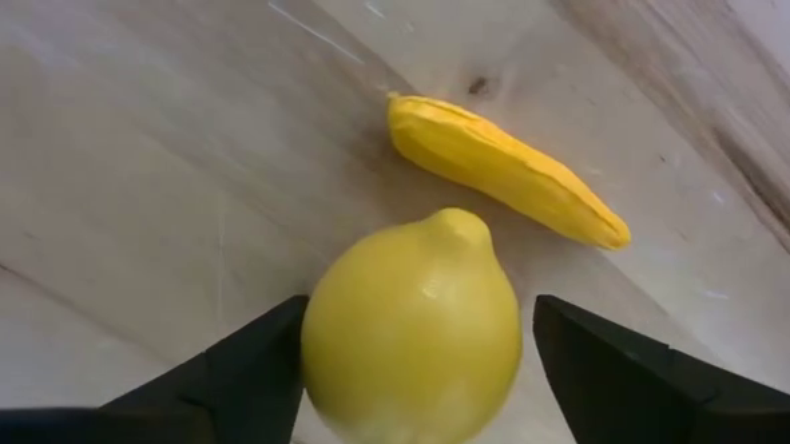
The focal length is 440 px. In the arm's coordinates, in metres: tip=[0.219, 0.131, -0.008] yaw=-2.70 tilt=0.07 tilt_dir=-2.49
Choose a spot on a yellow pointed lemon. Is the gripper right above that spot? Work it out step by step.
Yellow pointed lemon: at (412, 333)
Going straight down, the gripper lands at: (435, 311)
Offset right in the image ≈ -0.010 m
Offset up in the image ≈ 0.012 m (measured parallel to the ground, though from here the point appears below the landing spot)
Image right, in the arm's axes = (cos(yaw), sin(yaw)) = (cos(-2.70), sin(-2.70)) = (-0.904, -0.427)
Image up, in the arm's axes = (-sin(yaw), cos(yaw)) = (0.427, -0.904)
Move = offset right * image right + offset up * image up = -0.010 * (-0.904, -0.427) + 0.012 * (0.427, -0.904) = (0.014, -0.007) m
New position = tip + move = (0.219, 0.131) + (0.014, -0.007) = (0.233, 0.124) m
Length of the move = sqrt(0.014^2 + (-0.007)^2) = 0.016 m
Lined up (within 0.02 m)? 0.016 < 0.02, so yes
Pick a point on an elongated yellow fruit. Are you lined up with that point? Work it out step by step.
Elongated yellow fruit: at (451, 141)
Going straight down, the gripper lands at: (435, 311)
Offset right in the image ≈ -0.001 m
Offset up in the image ≈ 0.043 m
Image right, in the arm's axes = (cos(yaw), sin(yaw)) = (cos(-2.70), sin(-2.70)) = (-0.904, -0.427)
Image up, in the arm's axes = (-sin(yaw), cos(yaw)) = (0.427, -0.904)
Move = offset right * image right + offset up * image up = -0.001 * (-0.904, -0.427) + 0.043 * (0.427, -0.904) = (0.019, -0.038) m
New position = tip + move = (0.219, 0.131) + (0.019, -0.038) = (0.238, 0.093) m
Length of the move = sqrt(0.019^2 + (-0.038)^2) = 0.042 m
Lined up (within 0.02 m)? 0.042 >= 0.02, so no
